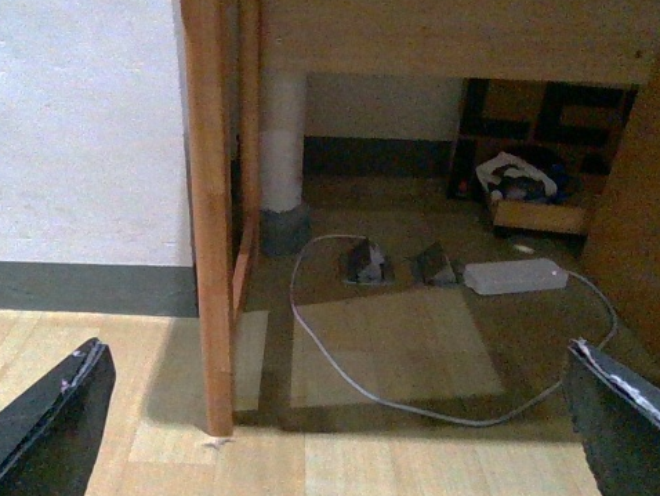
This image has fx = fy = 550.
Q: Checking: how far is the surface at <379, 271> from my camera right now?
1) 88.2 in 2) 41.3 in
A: 2
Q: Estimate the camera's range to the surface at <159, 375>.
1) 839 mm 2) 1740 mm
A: 1
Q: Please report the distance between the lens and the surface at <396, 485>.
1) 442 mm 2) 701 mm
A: 2
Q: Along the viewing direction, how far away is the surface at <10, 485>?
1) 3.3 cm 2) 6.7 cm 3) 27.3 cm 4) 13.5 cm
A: 2
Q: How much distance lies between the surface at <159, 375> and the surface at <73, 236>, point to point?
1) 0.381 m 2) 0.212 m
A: 1
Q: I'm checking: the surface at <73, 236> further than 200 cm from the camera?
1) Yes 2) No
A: 2
